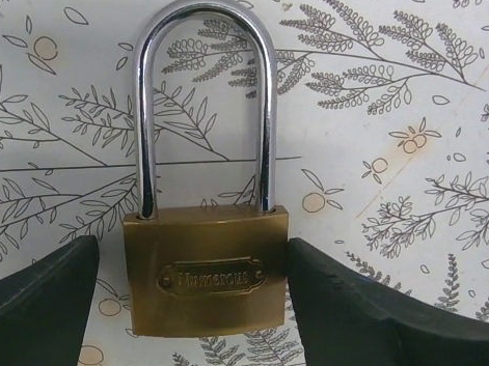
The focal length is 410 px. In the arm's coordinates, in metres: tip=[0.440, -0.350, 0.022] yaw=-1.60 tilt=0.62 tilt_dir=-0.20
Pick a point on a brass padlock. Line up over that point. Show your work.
Brass padlock: pixel (206, 265)
Going straight down, the gripper lands at: (190, 246)
Offset right in the picture ≈ 0.004 m
Offset up in the picture ≈ -0.002 m
Picture right, in the arm's axes = (cos(yaw), sin(yaw)) = (cos(-1.60), sin(-1.60)) = (-0.029, -1.000)
Picture up, in the arm's axes = (-sin(yaw), cos(yaw)) = (1.000, -0.029)
Move = offset right × picture right + offset up × picture up = 0.004 × (-0.029, -1.000) + (-0.002) × (1.000, -0.029) = (-0.002, -0.004) m
Target = tip + move = (0.440, -0.350) + (-0.002, -0.004) = (0.438, -0.354) m
Distance to move = √((-0.002)² + (-0.004)²) = 0.004 m
Already lined up (within 0.02 m)? 0.004 < 0.02, so yes
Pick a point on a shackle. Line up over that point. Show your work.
Shackle: pixel (200, 4)
Going straight down, the gripper lands at: (190, 246)
Offset right in the picture ≈ 0.004 m
Offset up in the picture ≈ 0.081 m
Picture right, in the arm's axes = (cos(yaw), sin(yaw)) = (cos(-1.60), sin(-1.60)) = (-0.029, -1.000)
Picture up, in the arm's axes = (-sin(yaw), cos(yaw)) = (1.000, -0.029)
Move = offset right × picture right + offset up × picture up = 0.004 × (-0.029, -1.000) + 0.081 × (1.000, -0.029) = (0.081, -0.006) m
Target = tip + move = (0.440, -0.350) + (0.081, -0.006) = (0.521, -0.356) m
Distance to move = √(0.081² + (-0.006)²) = 0.081 m
Already lined up (within 0.02 m)? 0.081 ≥ 0.02, so no
